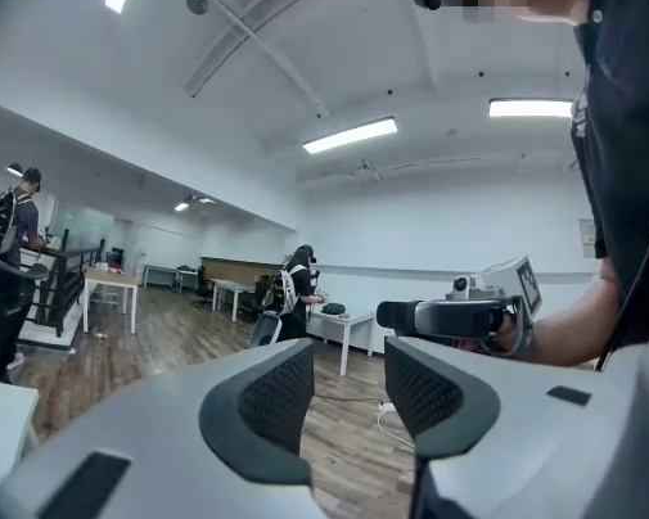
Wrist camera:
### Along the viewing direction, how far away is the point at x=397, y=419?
Approximately 1419 mm

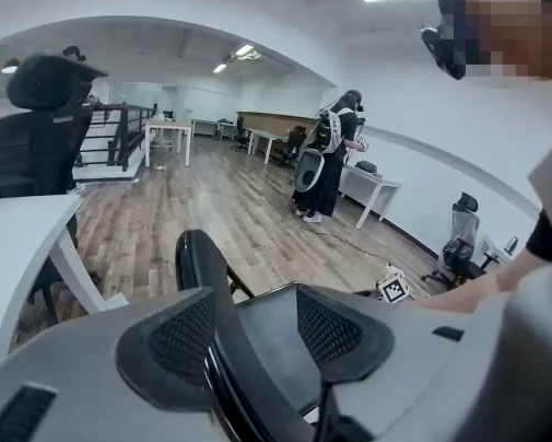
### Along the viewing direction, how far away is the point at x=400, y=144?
Approximately 2350 mm

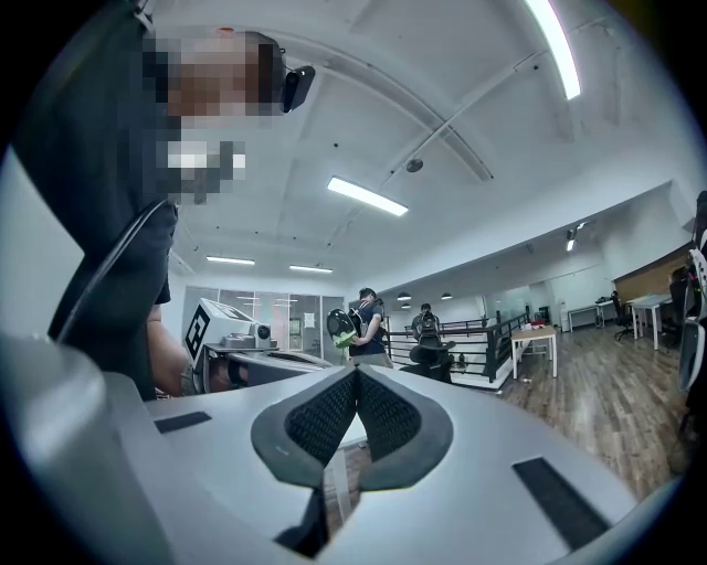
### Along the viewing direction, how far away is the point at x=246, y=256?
Approximately 4593 mm

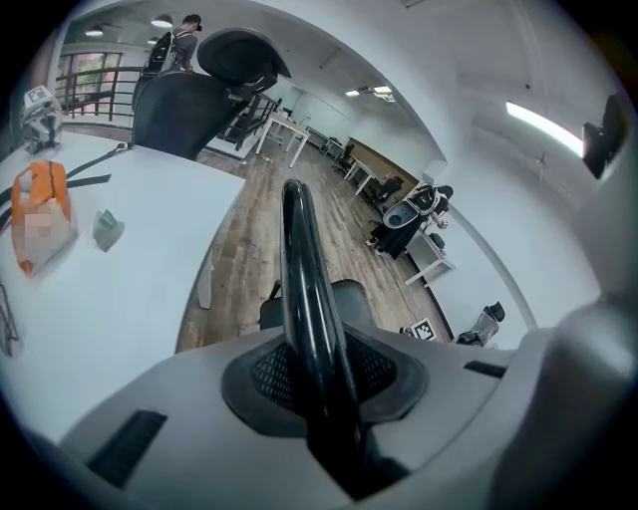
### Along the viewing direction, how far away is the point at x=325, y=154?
Approximately 6075 mm

